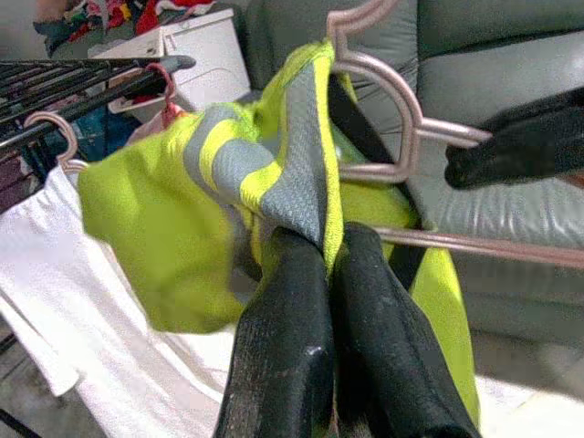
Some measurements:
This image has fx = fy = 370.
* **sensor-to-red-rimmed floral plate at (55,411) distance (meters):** not visible
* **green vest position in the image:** (275,174)
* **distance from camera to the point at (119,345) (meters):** 0.637
